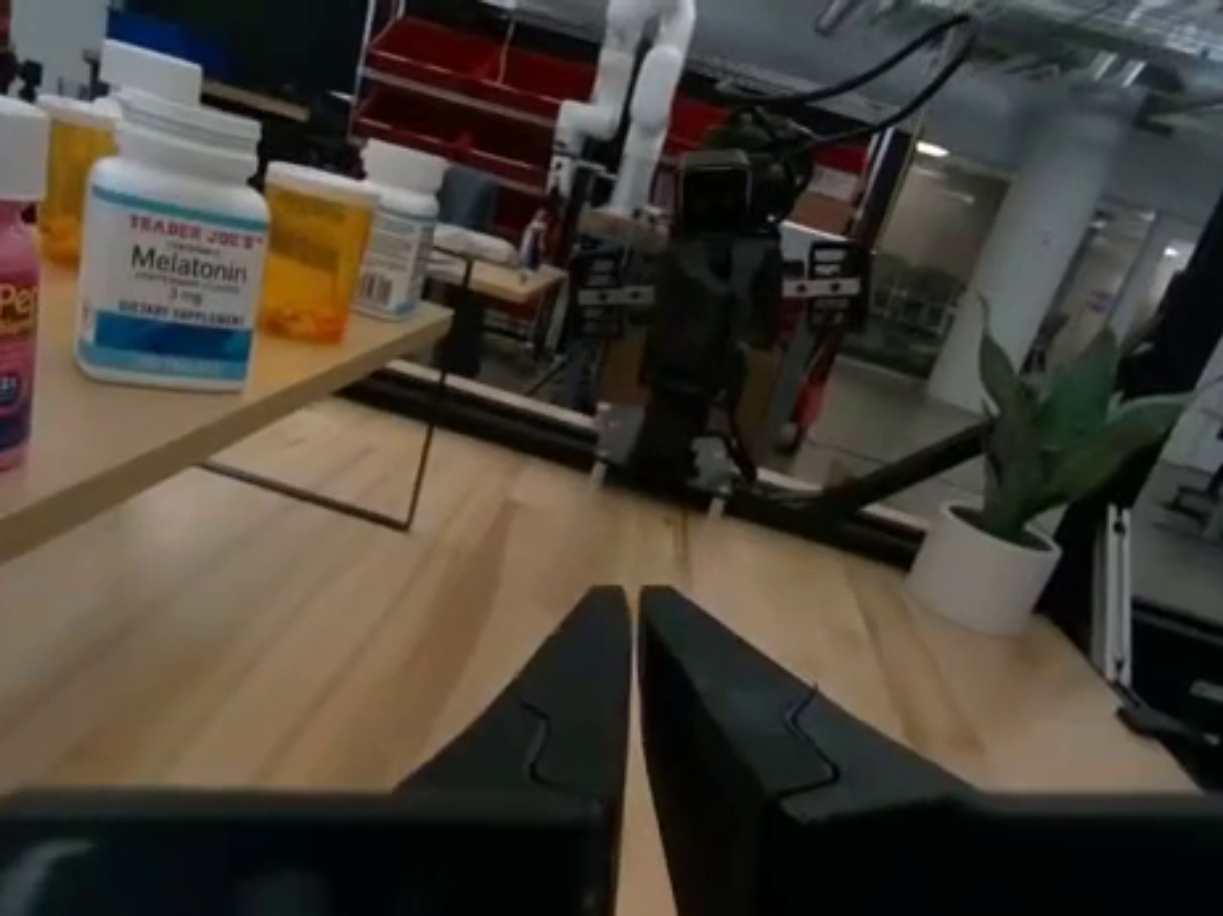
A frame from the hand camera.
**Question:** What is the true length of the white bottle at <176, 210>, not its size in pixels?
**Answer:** Approx. 7.9 centimetres.

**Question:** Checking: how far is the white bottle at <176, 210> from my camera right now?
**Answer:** Approx. 23.9 centimetres.

